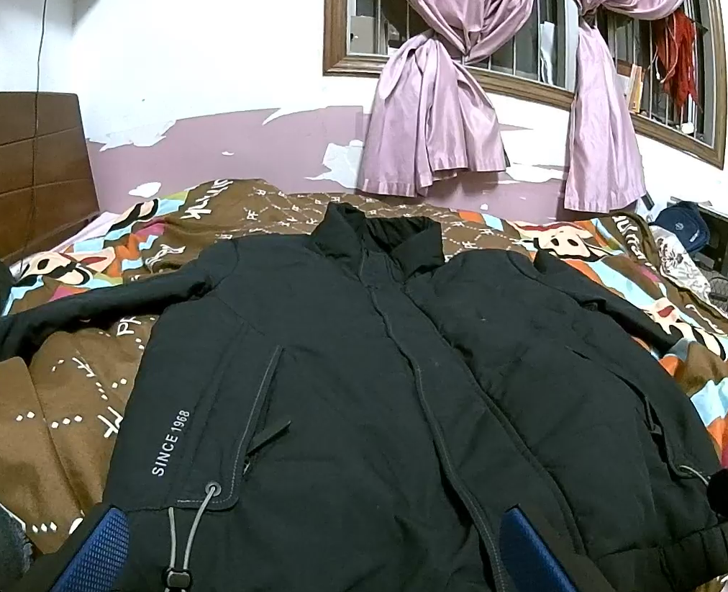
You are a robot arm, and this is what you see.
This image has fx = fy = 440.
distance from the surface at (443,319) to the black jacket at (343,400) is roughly 24.8 centimetres
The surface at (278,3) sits 123.8 centimetres from the camera.
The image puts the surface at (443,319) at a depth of 51.2 centimetres.
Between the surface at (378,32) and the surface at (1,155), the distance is 124.2 centimetres.
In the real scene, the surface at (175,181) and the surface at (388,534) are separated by 149.6 centimetres, point to point.
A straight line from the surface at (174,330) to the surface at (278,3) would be 137.0 centimetres long.
